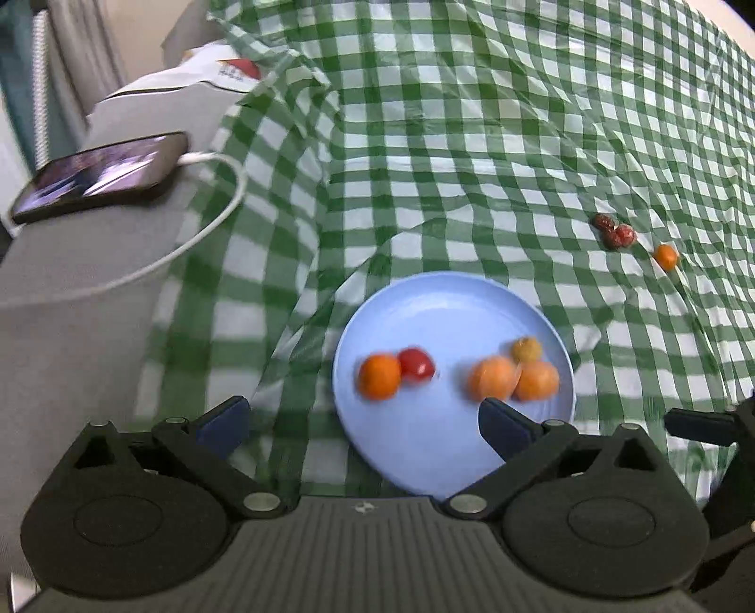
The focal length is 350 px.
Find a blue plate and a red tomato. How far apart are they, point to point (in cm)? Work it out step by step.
Blue plate: at (439, 307), depth: about 31.3 cm
Red tomato: at (416, 364), depth: about 26.3 cm
Gap across the image: about 5.3 cm
Depth gap = 31.3 - 26.3 = 5.0 cm
Total distance = sqrt(gap across the image^2 + depth gap^2) = sqrt(5.3^2 + 5.0^2) = 7.3 cm
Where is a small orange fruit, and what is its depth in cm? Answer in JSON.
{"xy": [666, 256], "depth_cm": 34.6}
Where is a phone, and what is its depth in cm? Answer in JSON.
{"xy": [102, 177], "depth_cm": 17.9}
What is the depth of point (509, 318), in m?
0.304
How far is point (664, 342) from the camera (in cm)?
29.6
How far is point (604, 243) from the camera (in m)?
0.382
